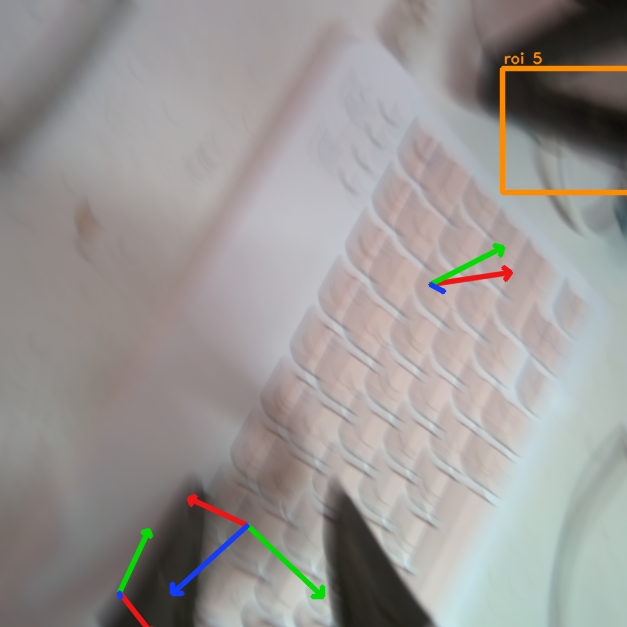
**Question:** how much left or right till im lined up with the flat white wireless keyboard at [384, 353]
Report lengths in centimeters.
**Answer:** My estimate is 4.0 cm right.

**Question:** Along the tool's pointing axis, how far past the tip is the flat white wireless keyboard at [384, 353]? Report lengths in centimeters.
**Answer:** It's 3.5 cm.

